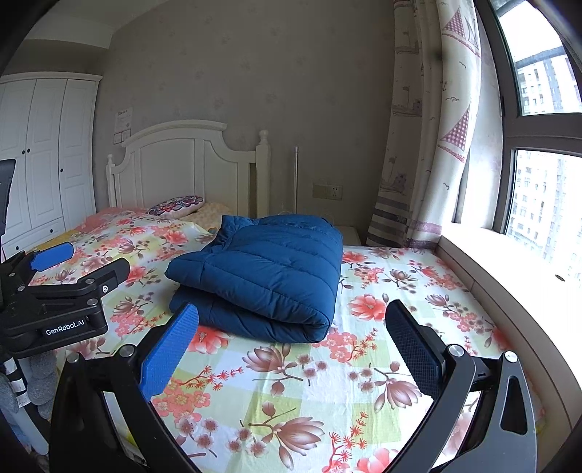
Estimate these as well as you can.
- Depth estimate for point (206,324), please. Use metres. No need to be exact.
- About 0.31 metres
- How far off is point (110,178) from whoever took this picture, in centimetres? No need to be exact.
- About 153 centimetres
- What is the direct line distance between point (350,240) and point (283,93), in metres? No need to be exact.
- About 0.95 metres
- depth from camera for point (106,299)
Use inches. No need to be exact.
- About 13 inches
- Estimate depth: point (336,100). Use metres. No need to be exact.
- About 1.11 metres
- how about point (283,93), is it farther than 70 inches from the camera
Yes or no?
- No
